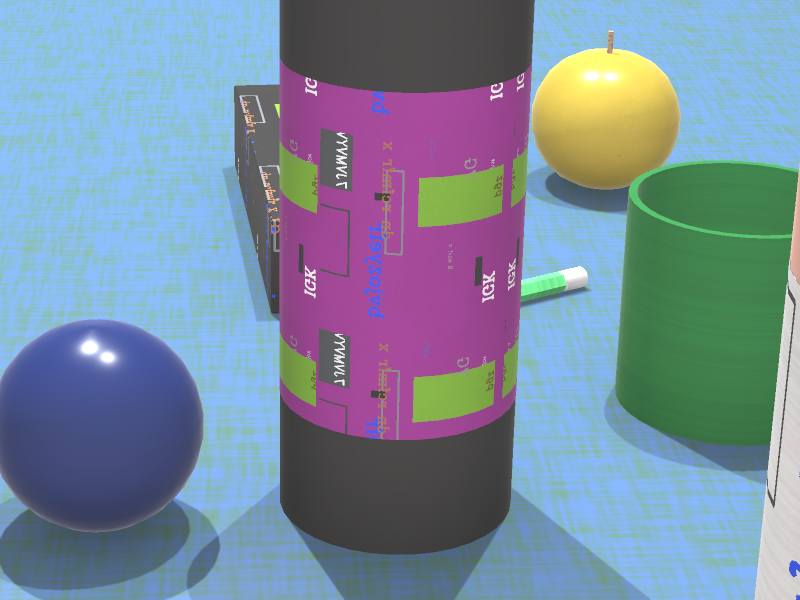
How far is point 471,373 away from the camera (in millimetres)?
620

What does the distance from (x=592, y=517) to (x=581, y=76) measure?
31.6cm

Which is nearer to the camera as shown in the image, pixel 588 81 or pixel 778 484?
pixel 778 484

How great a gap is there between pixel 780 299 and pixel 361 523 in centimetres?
16.7

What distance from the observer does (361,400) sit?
0.617 metres

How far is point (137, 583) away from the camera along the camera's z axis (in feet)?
2.023

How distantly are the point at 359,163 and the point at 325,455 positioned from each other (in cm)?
9.8

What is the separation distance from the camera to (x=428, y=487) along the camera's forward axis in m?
0.628

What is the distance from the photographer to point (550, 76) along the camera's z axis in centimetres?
94.0

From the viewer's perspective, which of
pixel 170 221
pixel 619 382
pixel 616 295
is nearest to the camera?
pixel 619 382

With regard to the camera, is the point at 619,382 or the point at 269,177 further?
the point at 269,177

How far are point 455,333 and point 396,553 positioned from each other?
0.076m

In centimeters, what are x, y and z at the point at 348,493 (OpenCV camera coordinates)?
(-1.6, 6.0, 63.1)

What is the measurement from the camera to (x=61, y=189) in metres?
0.939

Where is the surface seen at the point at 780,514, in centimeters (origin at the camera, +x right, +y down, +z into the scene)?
(8.5, 4.8, 45.6)

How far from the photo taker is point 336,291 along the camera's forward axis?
1.992ft

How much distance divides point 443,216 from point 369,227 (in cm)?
2.2

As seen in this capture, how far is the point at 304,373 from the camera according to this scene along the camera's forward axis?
2.056 feet

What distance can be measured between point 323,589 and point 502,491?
0.234ft

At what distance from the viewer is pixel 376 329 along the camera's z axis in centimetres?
60.7

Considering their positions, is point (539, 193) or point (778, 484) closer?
point (778, 484)

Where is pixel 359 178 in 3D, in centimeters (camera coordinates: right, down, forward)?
(-1.2, -3.5, 59.0)

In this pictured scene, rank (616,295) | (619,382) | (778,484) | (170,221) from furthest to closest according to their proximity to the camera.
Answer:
(170,221), (616,295), (619,382), (778,484)
